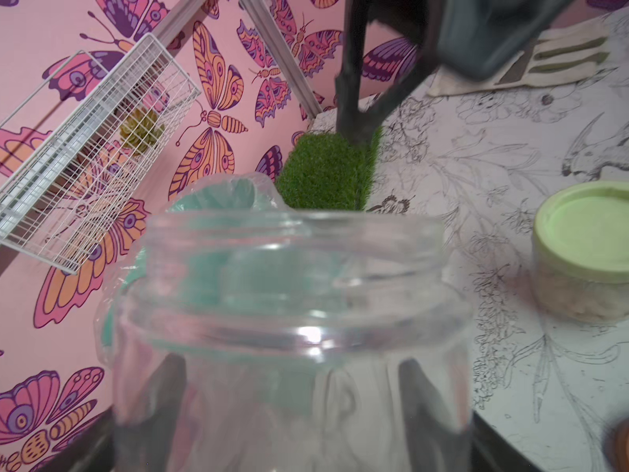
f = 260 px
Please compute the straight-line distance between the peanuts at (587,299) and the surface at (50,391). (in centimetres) 64.8
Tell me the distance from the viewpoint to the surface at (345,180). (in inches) 22.2
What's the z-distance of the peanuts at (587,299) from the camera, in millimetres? 258
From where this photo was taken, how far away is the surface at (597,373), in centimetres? 28.6
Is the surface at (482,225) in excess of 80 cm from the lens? nope
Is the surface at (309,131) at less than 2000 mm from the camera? yep
